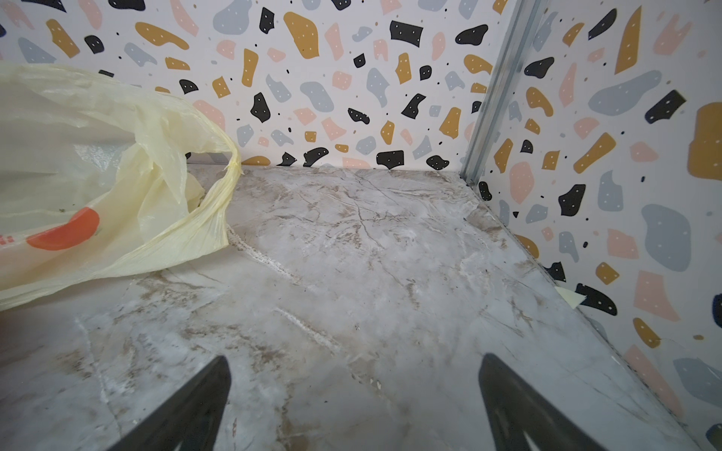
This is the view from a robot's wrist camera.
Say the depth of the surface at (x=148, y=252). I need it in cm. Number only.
22.0
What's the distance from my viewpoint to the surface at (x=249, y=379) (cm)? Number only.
18.4
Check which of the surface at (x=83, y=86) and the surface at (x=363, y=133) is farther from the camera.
surface at (x=363, y=133)
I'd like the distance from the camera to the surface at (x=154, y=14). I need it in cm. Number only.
35.3
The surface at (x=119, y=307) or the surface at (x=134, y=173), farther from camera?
surface at (x=134, y=173)
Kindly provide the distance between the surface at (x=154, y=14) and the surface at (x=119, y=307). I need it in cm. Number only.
37.6
